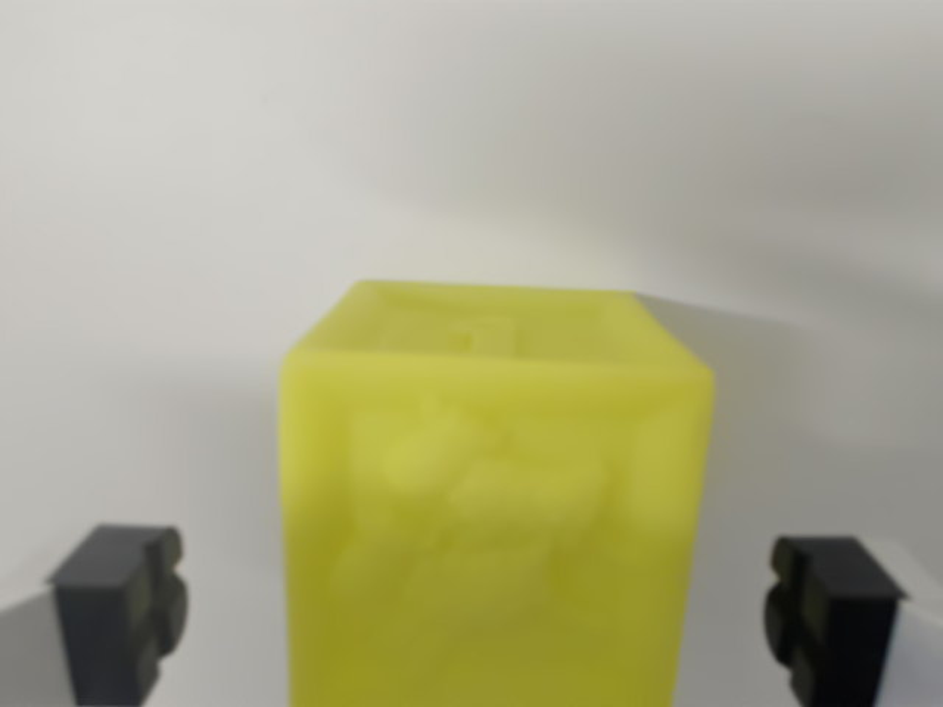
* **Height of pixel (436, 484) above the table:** 2.0 inches
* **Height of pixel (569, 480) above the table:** 1.9 inches
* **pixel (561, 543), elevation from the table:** 1.9 inches
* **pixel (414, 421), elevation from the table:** 2.0 inches
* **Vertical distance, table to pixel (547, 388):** 1.9 inches
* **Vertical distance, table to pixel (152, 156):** 0.0 inches
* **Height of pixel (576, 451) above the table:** 1.9 inches
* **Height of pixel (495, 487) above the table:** 2.0 inches
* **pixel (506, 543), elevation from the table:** 2.0 inches
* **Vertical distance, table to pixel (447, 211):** 0.0 inches
